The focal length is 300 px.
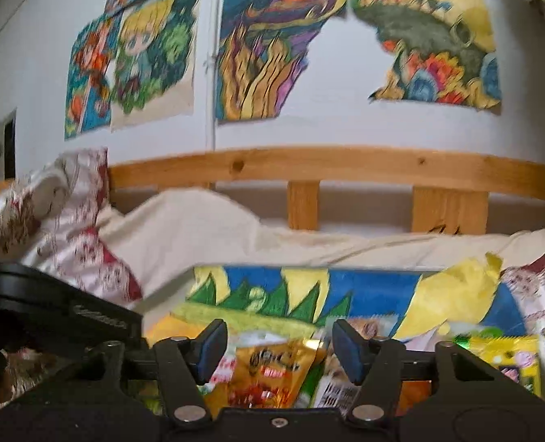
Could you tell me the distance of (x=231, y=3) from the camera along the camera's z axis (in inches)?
20.26

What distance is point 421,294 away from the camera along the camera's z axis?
271 millimetres

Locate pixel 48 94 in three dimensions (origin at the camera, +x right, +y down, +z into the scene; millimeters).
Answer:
(-774, -465, 776)

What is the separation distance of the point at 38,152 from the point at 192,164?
0.78 m

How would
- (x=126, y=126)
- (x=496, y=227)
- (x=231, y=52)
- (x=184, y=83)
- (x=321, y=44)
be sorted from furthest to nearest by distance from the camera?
(x=126, y=126) → (x=184, y=83) → (x=231, y=52) → (x=321, y=44) → (x=496, y=227)

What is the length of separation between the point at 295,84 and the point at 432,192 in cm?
29.6

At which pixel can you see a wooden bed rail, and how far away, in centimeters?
[337, 167], 43.8 centimeters

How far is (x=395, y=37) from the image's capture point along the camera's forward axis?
0.43 m

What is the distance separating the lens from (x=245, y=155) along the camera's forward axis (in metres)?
0.49

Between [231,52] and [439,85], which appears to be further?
[231,52]

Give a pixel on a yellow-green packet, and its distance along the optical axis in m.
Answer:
[504, 358], 0.120 m

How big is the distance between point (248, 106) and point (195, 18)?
0.27 metres

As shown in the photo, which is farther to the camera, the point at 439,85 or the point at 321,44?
the point at 321,44

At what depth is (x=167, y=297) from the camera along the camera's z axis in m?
0.33

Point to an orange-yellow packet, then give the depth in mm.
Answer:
(272, 374), 178 mm

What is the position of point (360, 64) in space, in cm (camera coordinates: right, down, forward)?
(14.7, -27.3, 45.9)

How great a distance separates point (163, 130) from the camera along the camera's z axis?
61.2 cm

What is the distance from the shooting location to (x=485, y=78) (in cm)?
38.2

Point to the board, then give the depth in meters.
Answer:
(357, 288), 0.302 meters

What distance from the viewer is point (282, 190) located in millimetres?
478

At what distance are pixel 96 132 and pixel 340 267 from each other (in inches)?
28.14
